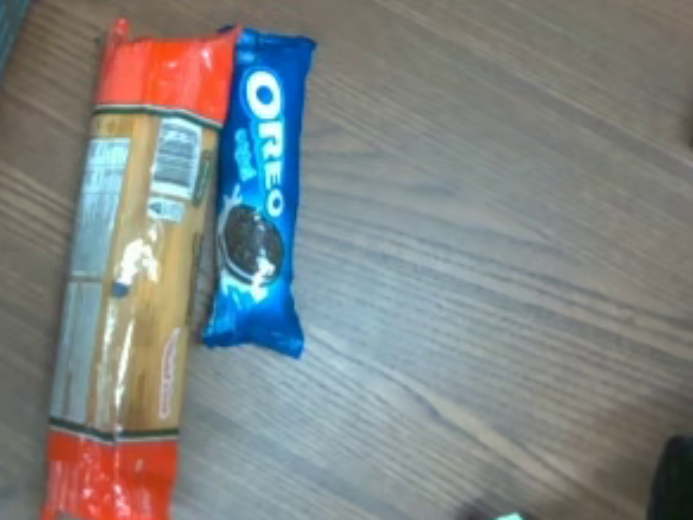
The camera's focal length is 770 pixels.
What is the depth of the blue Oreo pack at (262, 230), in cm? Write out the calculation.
Real size ≈ 18.3 cm
Edge pixels: (253, 342), (278, 36)
Size in the image = √((278 - 253)² + (342 - 36)²) = 307 px
Depth = focal length × real size / size in the image = 770 × 18.3 / 307 = 45.9 cm
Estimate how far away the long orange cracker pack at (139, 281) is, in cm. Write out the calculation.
Real size ≈ 6.9 cm
Edge pixels: (69, 275), (191, 287)
Size in the image = √((191 - 69)² + (287 - 275)²) = 123 px
Depth = focal length × real size / size in the image = 770 × 6.9 / 123 = 43.2 cm
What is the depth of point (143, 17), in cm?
49.8
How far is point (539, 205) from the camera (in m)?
0.499
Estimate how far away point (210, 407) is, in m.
0.464
